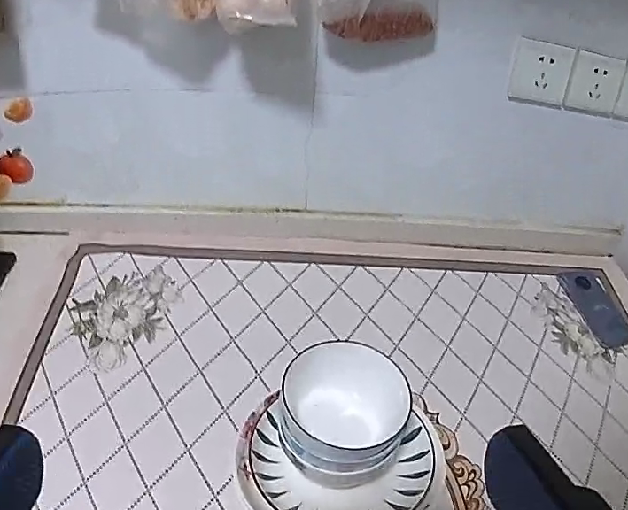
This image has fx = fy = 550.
Where in the image can you see a patterned tablecloth?
=> [169, 378]
Compute the depth of point [527, 1] in camera coordinates. Use cm.
=> 61.1 centimetres
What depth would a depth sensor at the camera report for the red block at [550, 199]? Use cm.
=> Red block not visible
From the camera, how far is point [15, 111]? Use cm.
=> 67.7 centimetres
Where in the image do you see a blue phone, and how far from the camera (in cm)?
=> [599, 309], 75.4 centimetres
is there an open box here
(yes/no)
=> No
